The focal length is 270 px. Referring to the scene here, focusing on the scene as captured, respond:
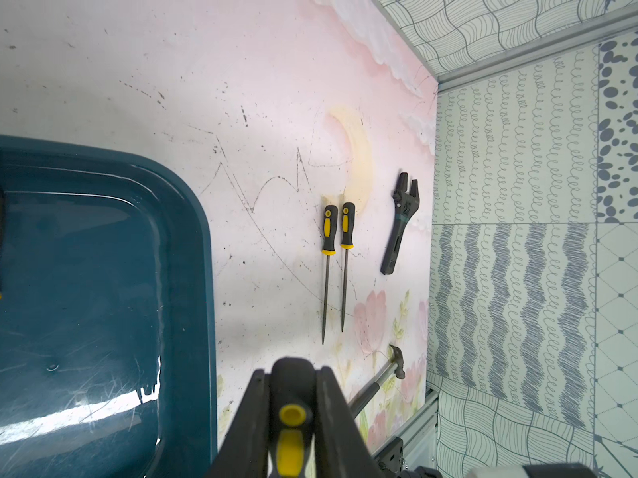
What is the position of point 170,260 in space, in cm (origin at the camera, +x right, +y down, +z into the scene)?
(-12.0, 1.6, 20.5)

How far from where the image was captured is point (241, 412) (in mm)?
73

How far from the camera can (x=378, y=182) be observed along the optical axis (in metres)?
0.476

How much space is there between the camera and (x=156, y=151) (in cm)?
20.5

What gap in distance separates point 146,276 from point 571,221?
726 mm

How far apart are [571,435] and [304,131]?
717 mm

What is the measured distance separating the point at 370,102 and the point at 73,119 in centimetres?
40.2

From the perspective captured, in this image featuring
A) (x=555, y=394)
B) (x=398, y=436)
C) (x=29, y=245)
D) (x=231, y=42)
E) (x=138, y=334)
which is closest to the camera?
(x=29, y=245)

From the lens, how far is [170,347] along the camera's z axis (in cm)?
21.1

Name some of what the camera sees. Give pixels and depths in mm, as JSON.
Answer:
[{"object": "hammer", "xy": [381, 381], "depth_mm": 481}]

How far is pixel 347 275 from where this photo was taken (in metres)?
0.402

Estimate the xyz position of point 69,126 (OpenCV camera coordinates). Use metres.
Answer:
(-0.170, -0.072, 0.163)

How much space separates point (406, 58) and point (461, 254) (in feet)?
1.431

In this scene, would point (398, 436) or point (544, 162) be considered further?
point (544, 162)

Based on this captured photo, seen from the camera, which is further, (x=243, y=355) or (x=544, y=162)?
(x=544, y=162)

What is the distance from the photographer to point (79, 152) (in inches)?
4.76

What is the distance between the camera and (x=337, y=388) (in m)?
0.085

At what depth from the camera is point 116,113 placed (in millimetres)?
184
